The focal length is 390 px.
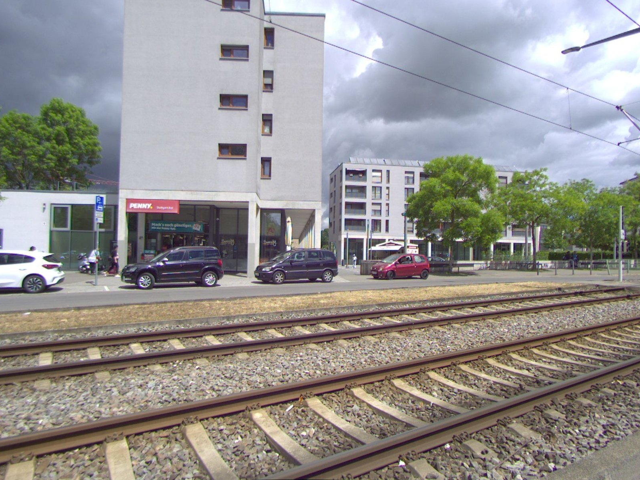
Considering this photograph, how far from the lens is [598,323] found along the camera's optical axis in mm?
8930

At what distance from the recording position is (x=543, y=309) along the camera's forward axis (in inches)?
444

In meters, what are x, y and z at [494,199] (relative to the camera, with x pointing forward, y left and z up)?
(32.03, -13.82, 3.07)

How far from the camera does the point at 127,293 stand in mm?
12607

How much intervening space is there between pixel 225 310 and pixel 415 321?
4.33 meters

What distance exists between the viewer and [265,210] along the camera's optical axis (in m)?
27.2

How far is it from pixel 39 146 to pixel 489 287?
44294mm

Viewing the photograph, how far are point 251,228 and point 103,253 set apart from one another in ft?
26.0

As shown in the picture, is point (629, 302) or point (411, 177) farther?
point (411, 177)

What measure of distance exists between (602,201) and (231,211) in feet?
106

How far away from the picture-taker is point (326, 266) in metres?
20.3

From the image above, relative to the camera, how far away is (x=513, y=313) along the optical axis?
10.5m

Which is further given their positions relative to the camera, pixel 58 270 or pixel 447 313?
pixel 58 270

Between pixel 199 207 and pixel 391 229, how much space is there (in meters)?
46.9

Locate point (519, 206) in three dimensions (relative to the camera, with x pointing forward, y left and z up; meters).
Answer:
(31.53, -15.50, 2.50)

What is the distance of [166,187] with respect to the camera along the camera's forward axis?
22.2 meters

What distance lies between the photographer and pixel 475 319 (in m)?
9.46

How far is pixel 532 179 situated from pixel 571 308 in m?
23.7

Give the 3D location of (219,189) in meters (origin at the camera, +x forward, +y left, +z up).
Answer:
(22.37, 5.81, 2.76)

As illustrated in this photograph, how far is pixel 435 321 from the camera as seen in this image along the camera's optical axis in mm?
8954

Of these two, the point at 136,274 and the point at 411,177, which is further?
the point at 411,177

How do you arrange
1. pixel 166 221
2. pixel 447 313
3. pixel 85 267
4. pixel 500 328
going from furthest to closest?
pixel 166 221
pixel 85 267
pixel 447 313
pixel 500 328

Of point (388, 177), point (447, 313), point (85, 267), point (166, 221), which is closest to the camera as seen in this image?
point (447, 313)
